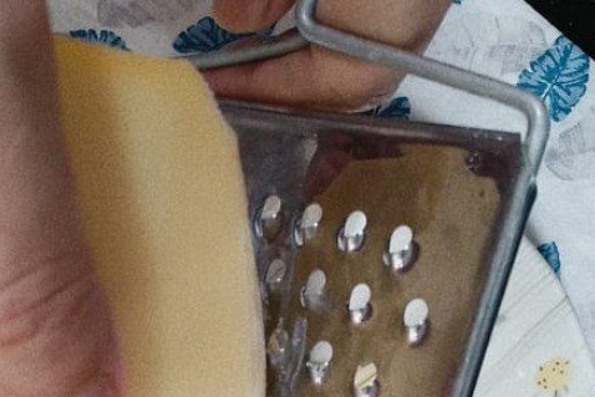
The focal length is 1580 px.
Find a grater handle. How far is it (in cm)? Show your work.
Pixel: (388, 61)
Opposite edges: (192, 56), (548, 123)
Apparent size = √((548 - 192)² + (123 - 56)²) = 362 px
True size ≈ 7.0 cm
Depth = focal length × true size / apparent size = 1580 × 7.0 / 362 = 30.6 cm
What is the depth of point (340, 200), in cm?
29.8
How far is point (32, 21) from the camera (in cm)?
23.6
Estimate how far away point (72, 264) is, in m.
0.247
